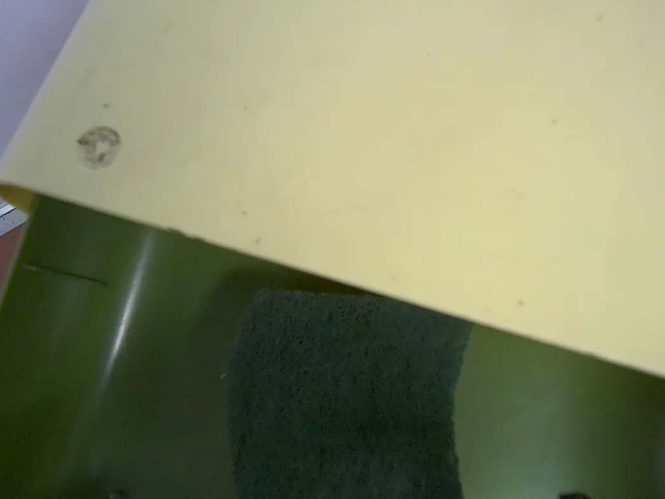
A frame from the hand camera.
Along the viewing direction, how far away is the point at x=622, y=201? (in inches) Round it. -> 3 in
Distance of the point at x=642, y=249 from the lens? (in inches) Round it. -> 3 in
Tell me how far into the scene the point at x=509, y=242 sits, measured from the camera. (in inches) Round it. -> 3 in
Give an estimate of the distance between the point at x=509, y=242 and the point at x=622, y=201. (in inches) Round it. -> 1 in
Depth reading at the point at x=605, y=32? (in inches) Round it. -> 4 in
